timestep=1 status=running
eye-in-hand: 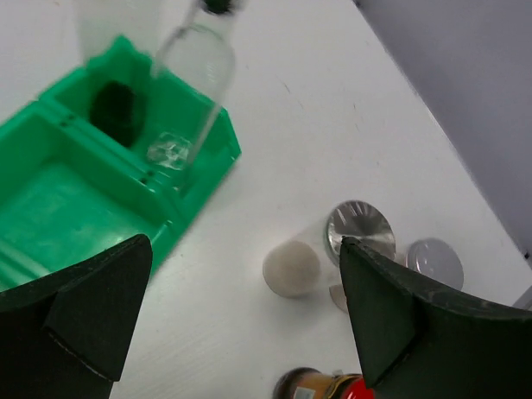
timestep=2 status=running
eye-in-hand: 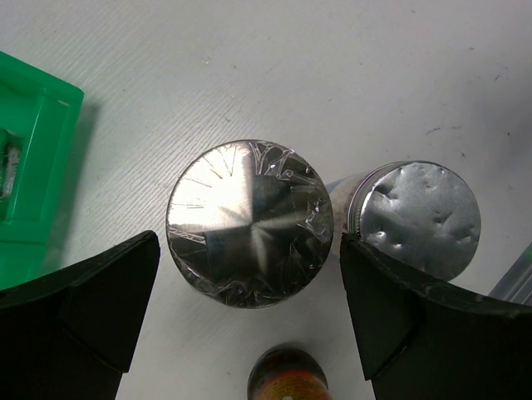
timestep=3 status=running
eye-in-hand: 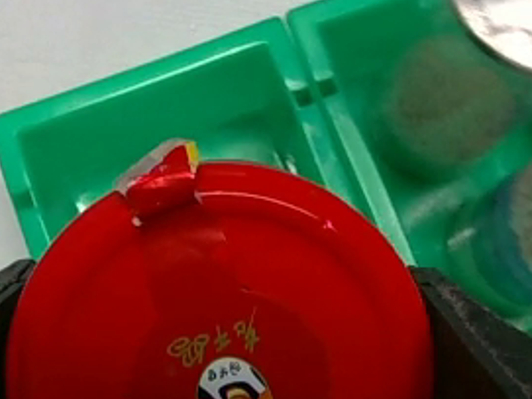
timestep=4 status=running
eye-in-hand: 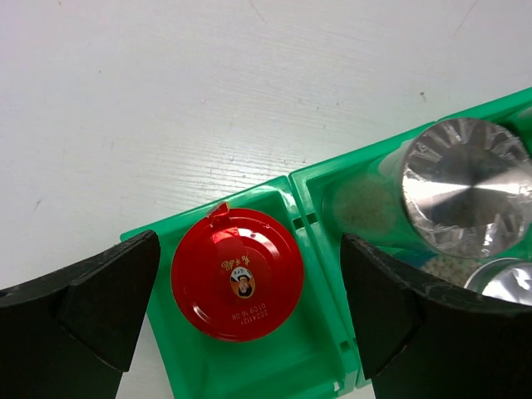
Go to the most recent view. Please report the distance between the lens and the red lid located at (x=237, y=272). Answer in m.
0.158

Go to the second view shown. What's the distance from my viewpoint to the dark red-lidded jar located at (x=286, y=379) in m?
0.231

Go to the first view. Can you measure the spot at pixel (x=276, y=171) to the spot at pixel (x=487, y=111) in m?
0.450

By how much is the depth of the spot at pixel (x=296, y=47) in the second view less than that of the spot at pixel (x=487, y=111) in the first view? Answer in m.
0.346

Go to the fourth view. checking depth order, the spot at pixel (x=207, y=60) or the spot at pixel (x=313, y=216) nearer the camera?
spot at pixel (x=313, y=216)

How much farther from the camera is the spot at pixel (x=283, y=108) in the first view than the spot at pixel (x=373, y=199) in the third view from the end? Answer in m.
0.375

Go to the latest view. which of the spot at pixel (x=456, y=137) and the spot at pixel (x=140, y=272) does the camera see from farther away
spot at pixel (x=456, y=137)

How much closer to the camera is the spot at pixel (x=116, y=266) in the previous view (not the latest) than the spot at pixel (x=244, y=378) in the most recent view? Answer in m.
0.173

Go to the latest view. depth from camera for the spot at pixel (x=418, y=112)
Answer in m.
0.324

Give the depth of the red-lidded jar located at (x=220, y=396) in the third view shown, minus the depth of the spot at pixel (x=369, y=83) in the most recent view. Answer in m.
-0.210

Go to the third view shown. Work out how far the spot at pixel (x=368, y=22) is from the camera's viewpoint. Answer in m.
0.309

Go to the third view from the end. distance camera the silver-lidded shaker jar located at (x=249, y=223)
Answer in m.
0.130

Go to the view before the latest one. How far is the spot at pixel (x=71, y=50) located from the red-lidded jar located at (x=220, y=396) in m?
0.296

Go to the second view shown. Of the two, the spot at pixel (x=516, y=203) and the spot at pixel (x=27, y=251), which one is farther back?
spot at pixel (x=516, y=203)

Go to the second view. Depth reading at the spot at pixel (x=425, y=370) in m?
0.074

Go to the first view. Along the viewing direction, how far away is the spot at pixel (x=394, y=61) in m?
0.680

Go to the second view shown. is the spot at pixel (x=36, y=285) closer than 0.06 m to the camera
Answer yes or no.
no

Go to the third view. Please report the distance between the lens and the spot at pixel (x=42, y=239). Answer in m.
0.280

